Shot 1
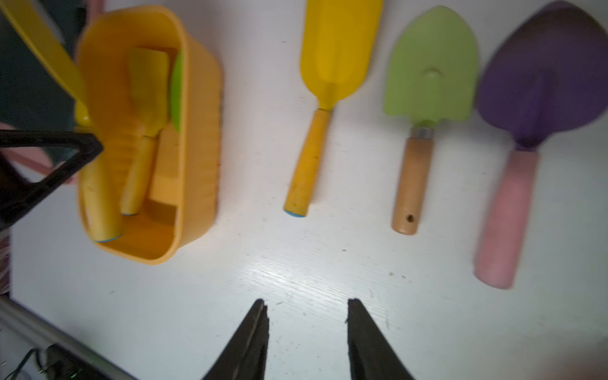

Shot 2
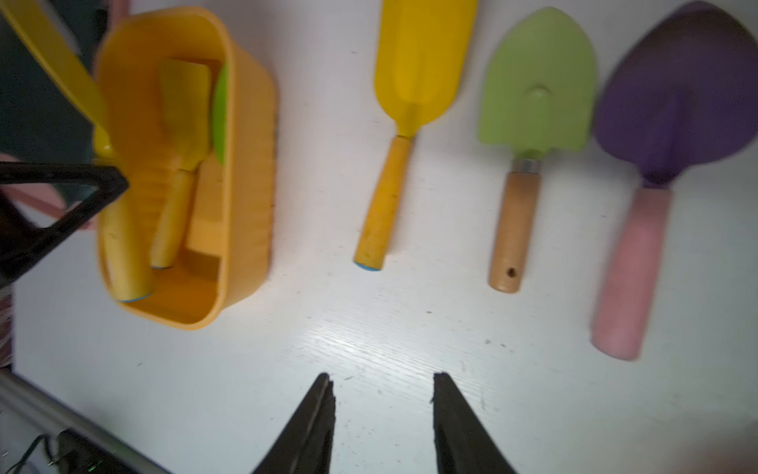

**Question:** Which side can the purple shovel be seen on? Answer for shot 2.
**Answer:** Right.

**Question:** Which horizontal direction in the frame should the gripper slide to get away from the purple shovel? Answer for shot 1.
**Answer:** Left.

